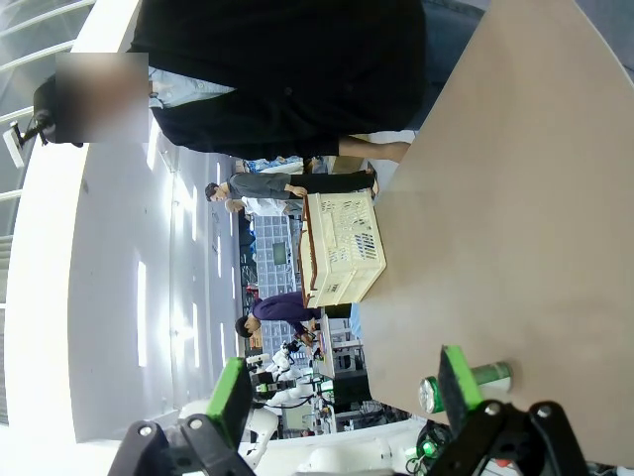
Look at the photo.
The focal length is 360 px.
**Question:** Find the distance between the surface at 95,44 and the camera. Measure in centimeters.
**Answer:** 227.0

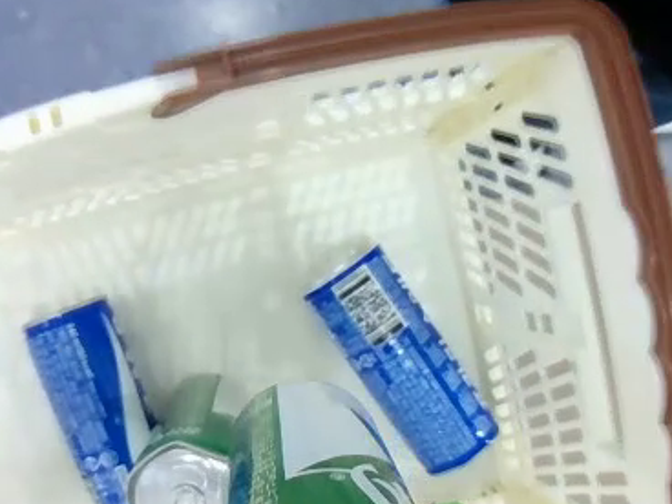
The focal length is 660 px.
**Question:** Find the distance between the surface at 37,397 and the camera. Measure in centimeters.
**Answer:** 36.3

